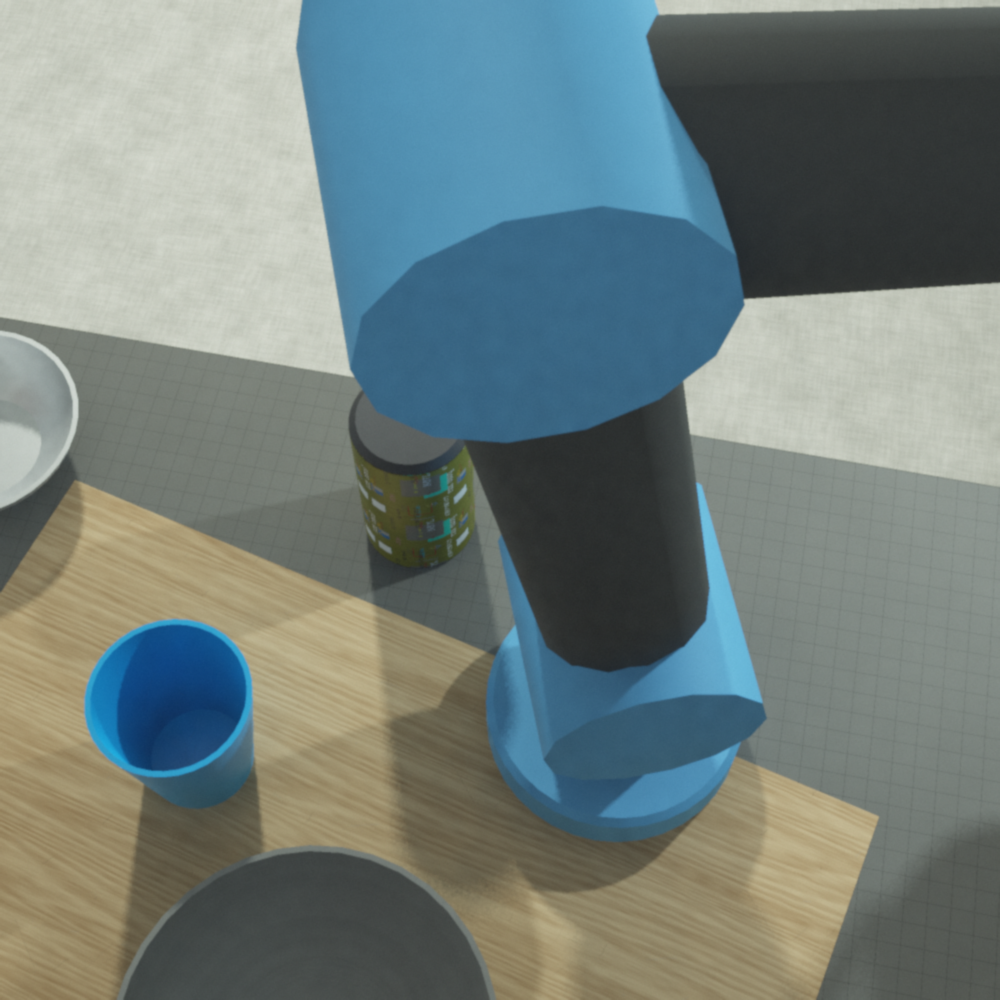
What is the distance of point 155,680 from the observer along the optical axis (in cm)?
84.2

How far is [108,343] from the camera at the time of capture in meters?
1.001

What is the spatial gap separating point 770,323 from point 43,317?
984 millimetres

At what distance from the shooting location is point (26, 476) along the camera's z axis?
95.0 cm

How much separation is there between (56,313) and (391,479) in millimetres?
1426

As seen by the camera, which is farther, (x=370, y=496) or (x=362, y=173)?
(x=370, y=496)

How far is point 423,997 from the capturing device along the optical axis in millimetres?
797

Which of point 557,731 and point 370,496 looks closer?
point 557,731

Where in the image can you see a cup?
(175, 711)

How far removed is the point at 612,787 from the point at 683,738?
95mm

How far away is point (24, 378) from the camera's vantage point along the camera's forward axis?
972 mm

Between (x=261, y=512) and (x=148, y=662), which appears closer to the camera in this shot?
(x=148, y=662)

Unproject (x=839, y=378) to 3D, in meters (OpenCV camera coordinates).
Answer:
(0.449, -0.161, 2.071)

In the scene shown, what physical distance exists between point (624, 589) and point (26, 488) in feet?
1.514

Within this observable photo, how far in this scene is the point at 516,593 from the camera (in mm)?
760

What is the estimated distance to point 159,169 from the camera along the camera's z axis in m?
2.240

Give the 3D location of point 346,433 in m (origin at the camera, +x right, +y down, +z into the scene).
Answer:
(-0.095, -0.041, 0.969)

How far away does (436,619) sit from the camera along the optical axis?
910 millimetres
